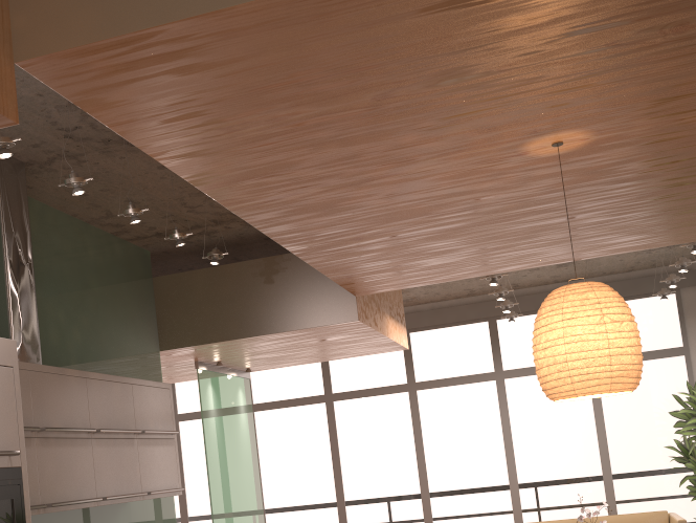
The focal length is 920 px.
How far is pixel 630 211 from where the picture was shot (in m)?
5.17

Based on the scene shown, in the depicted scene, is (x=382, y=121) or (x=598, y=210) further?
(x=598, y=210)

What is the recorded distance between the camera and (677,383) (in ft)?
33.5

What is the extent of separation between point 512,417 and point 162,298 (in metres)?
5.06

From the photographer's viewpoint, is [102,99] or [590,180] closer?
[102,99]

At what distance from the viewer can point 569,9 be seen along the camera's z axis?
2.75m

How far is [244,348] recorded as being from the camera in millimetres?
7319

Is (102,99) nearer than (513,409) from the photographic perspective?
Yes

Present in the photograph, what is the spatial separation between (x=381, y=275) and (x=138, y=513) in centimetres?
231

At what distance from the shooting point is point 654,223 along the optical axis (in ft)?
18.2

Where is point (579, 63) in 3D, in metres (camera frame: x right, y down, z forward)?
(0.74, -0.62, 3.12)

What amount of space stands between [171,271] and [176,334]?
1.05 metres

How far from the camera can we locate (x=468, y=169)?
4.07 m

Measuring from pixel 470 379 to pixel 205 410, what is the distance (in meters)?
4.00

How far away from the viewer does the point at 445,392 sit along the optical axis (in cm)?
1077

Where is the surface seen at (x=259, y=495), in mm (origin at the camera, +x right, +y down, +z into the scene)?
(-851, 2231, 8645)

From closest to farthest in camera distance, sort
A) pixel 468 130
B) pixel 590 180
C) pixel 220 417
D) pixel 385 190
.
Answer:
pixel 468 130
pixel 385 190
pixel 590 180
pixel 220 417

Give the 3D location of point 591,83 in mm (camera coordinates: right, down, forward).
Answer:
(826, -595, 3306)

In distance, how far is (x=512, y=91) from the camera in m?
3.28

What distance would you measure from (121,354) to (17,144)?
2007mm

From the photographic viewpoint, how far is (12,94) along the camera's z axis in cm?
255

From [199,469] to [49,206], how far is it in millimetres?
6273

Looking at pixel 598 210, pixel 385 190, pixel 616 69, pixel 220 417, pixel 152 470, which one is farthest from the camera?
pixel 220 417
